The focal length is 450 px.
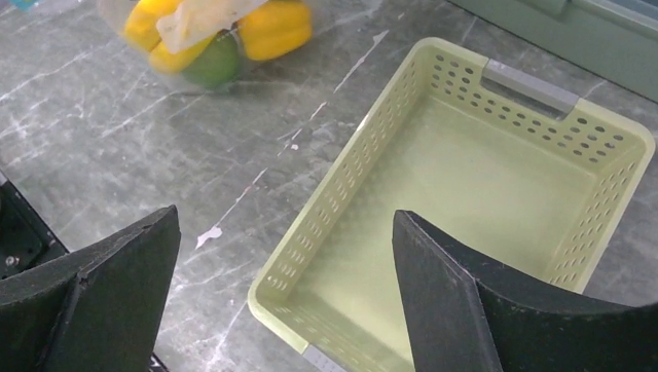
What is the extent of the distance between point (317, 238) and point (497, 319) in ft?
1.19

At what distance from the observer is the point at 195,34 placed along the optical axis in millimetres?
404

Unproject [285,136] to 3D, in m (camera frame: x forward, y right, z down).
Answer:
(0.496, -0.050, -0.056)

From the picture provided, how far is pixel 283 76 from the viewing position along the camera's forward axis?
519 mm

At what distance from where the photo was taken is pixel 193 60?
442mm

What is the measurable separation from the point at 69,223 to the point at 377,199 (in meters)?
0.36

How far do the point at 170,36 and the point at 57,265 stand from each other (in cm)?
35.7

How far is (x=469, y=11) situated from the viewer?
50.5 cm

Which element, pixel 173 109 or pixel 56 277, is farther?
pixel 173 109

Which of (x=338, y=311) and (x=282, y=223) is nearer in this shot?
(x=338, y=311)

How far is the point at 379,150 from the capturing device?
1.517ft

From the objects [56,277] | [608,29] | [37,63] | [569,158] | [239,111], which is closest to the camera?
[56,277]

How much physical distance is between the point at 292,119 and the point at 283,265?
18.1 cm

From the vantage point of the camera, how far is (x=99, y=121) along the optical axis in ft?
1.77

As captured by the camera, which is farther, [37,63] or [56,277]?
[37,63]

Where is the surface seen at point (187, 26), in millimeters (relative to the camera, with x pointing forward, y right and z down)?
(395, -130, -147)

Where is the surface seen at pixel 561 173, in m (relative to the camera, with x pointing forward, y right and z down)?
(0.441, 0.223, -0.013)

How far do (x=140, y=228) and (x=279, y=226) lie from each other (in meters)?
0.35

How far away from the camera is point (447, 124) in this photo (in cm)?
47.1

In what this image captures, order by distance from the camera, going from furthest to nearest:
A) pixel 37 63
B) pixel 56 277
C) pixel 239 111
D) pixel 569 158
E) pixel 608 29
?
1. pixel 37 63
2. pixel 239 111
3. pixel 569 158
4. pixel 608 29
5. pixel 56 277

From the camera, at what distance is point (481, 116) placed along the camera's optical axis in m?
0.46

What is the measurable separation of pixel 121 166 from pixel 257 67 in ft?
0.66

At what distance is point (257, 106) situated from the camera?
1.680ft
